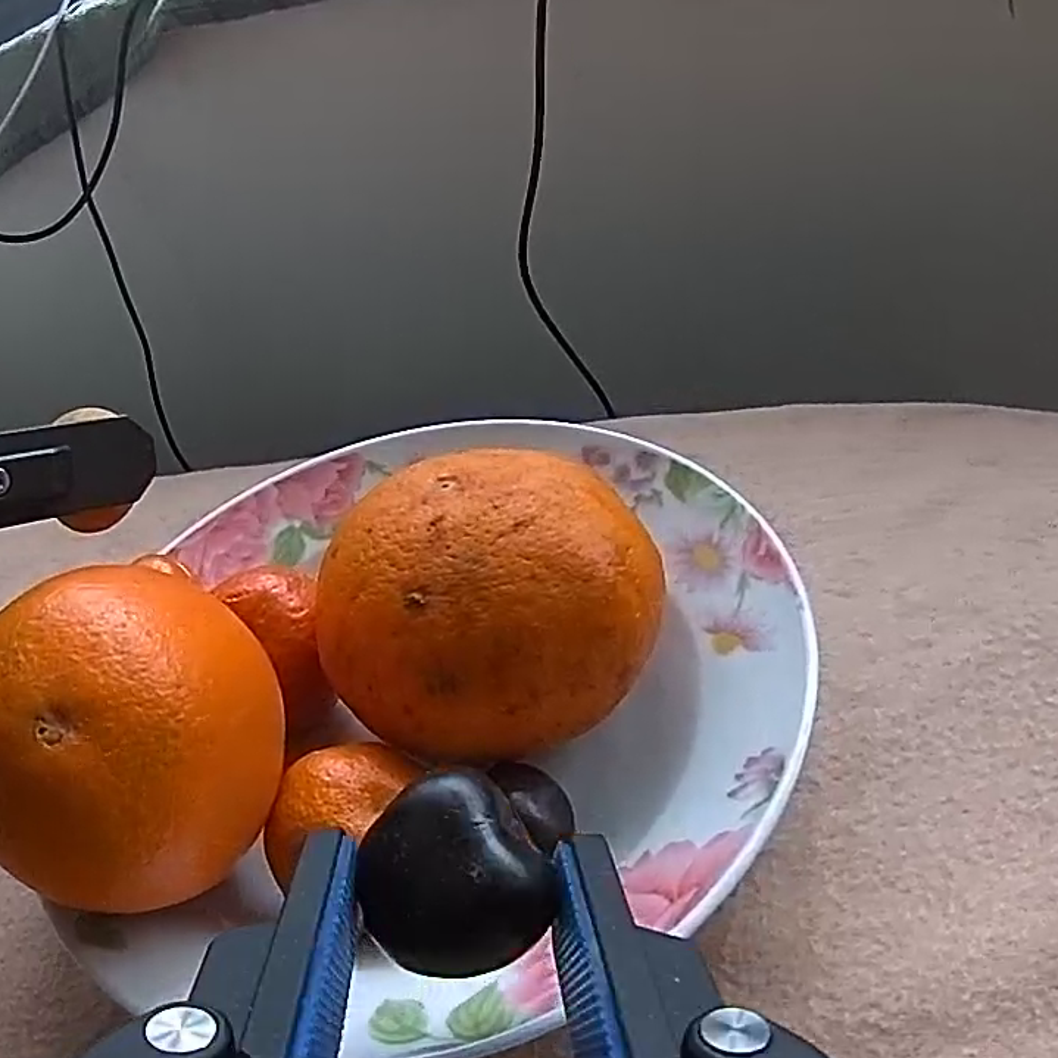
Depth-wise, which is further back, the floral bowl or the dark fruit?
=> The floral bowl.
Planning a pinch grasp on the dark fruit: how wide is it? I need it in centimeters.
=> 2.6 cm.
